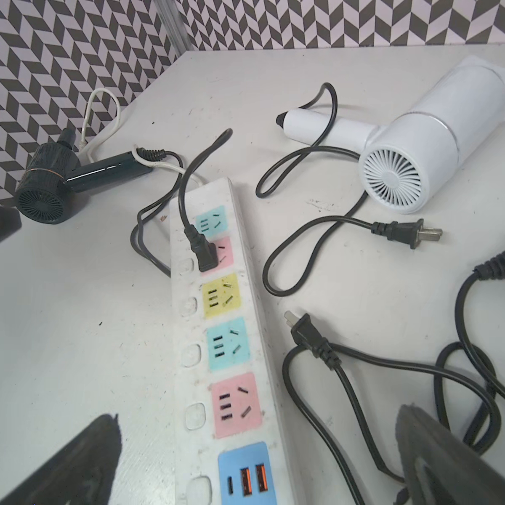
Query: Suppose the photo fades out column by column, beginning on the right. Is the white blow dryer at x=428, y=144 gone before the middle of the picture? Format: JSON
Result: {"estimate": "yes"}
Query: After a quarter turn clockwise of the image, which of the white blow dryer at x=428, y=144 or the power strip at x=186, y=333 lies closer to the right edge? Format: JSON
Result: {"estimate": "the white blow dryer"}
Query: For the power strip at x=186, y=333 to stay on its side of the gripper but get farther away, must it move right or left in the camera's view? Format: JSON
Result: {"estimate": "left"}
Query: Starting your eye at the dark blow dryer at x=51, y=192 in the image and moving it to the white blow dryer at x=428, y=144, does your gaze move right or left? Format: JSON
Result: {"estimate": "right"}
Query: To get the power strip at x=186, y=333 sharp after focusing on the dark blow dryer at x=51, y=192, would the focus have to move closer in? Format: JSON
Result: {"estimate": "yes"}
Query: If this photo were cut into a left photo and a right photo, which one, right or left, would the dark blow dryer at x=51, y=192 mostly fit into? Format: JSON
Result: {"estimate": "left"}
